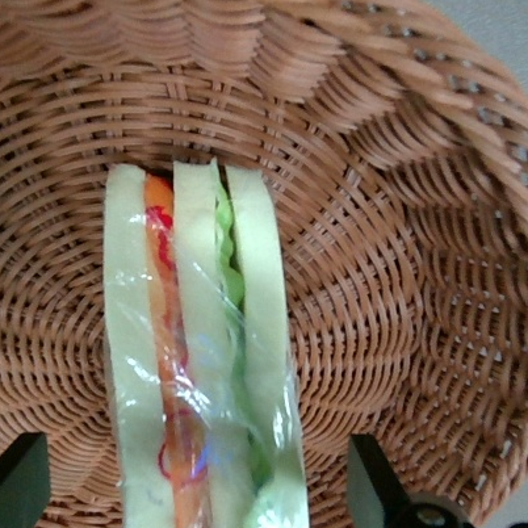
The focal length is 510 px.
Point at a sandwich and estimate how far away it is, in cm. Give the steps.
Pixel: (202, 381)
Edge pixels: (109, 385), (289, 367)
Apparent span = √((289 - 109)² + (385 - 367)²) = 181 px
True span ≈ 4.9 cm
Distance = focal length × true span / apparent span = 510 × 4.9 / 181 = 13.8 cm
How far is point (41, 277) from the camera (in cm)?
18.7
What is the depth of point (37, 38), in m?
0.13
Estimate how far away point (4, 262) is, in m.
0.18
